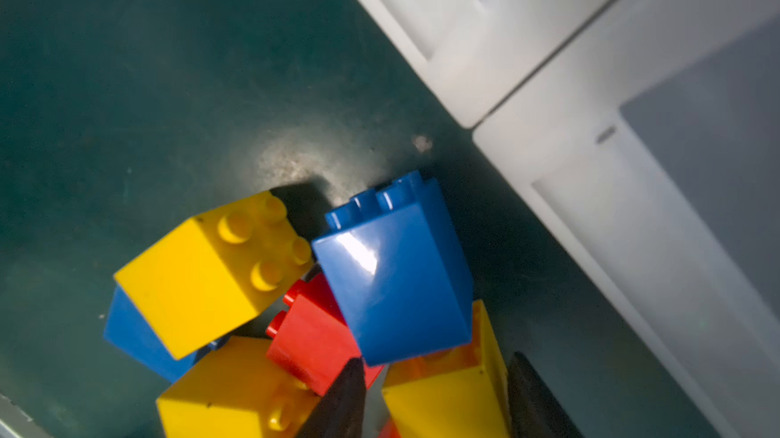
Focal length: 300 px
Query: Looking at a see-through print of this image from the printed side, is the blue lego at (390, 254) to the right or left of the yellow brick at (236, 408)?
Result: right
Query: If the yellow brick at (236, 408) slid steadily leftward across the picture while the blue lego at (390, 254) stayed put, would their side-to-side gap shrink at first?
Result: no
